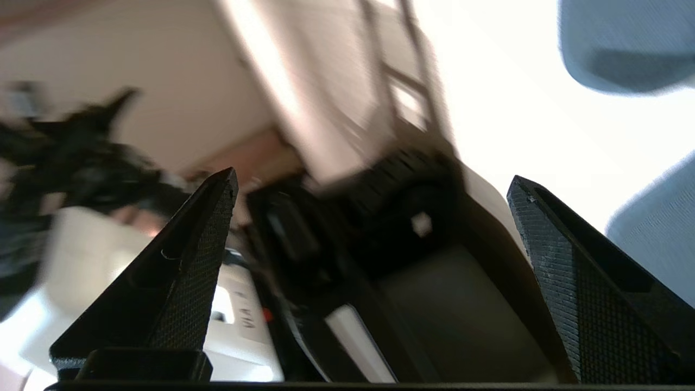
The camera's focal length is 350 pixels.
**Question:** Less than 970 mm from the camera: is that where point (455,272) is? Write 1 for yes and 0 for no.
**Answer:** 1

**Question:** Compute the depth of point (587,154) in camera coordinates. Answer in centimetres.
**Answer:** 22.4 cm

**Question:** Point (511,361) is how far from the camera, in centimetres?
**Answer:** 38.5 cm

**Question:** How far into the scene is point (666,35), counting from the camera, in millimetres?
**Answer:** 151 mm

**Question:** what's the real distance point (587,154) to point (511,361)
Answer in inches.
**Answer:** 10.5 in

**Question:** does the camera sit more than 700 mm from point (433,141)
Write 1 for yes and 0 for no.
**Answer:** 0

